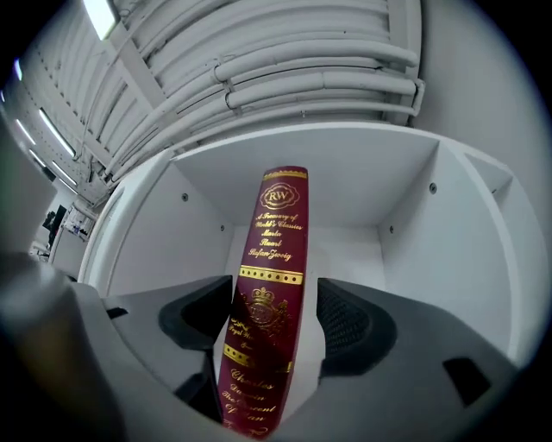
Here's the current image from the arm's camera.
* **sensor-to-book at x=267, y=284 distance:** 8.1 centimetres
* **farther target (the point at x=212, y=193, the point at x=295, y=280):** the point at x=212, y=193
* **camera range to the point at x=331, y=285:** 7.0 centimetres
